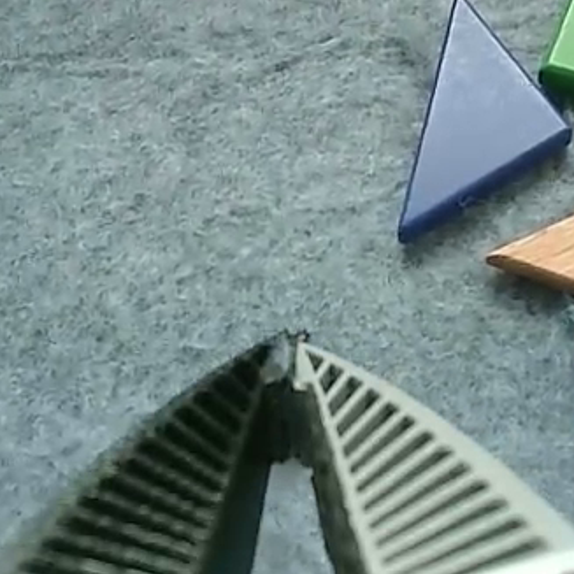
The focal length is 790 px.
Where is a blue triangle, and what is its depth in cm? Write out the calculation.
Location: (490, 125)
Edges: (425, 117), (561, 150)
Apparent span = sqrt((561 - 425)^2 + (150 - 117)^2) = 140 px
Actual span ≈ 3.2 cm
Depth = focal length * actual span / apparent span = 790 * 3.2 / 140 = 18.1 cm
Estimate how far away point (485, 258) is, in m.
0.176
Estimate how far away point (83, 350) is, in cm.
19.3
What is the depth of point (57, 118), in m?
0.218
